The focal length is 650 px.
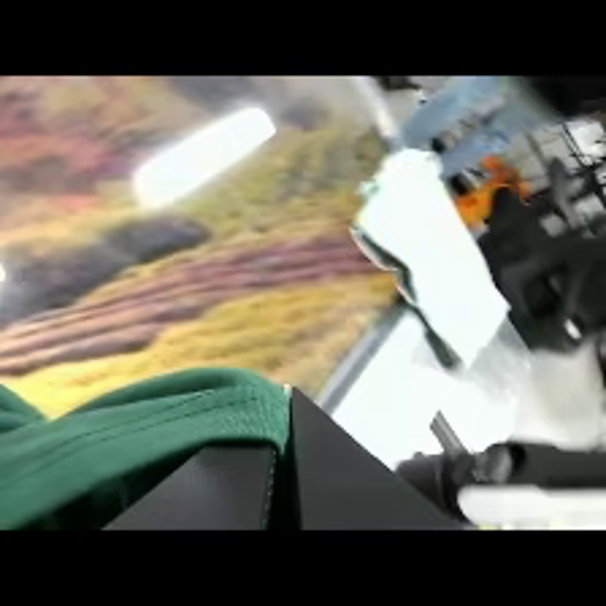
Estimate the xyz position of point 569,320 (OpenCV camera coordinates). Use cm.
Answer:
(89.4, 2.3, 202.4)

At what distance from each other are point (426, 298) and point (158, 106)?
485mm

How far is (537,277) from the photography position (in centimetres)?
206.4

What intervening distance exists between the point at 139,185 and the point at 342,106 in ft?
1.461

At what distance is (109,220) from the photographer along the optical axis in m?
0.638

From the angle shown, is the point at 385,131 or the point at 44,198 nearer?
the point at 44,198

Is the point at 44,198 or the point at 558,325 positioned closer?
the point at 44,198

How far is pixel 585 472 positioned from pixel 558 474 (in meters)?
0.026

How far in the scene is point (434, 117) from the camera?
1.108 m

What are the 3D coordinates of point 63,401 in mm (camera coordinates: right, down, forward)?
(-186, 75, 552)

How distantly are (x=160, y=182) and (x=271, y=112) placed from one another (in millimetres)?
244

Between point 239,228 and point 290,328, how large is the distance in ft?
0.441

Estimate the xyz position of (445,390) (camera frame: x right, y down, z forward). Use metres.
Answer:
(0.246, 0.118, 0.984)

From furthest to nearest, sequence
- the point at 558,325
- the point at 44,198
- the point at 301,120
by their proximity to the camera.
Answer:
the point at 558,325, the point at 301,120, the point at 44,198

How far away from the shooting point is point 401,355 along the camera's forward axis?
92.8 cm

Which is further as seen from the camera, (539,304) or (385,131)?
(539,304)

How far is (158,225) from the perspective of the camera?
2.231 ft

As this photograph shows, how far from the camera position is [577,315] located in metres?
2.070

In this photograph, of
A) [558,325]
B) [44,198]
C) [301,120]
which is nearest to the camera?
[44,198]

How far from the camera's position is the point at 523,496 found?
682 mm

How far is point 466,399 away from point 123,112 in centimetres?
66.4

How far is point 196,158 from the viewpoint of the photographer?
74.8 centimetres

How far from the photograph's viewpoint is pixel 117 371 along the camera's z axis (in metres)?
0.597
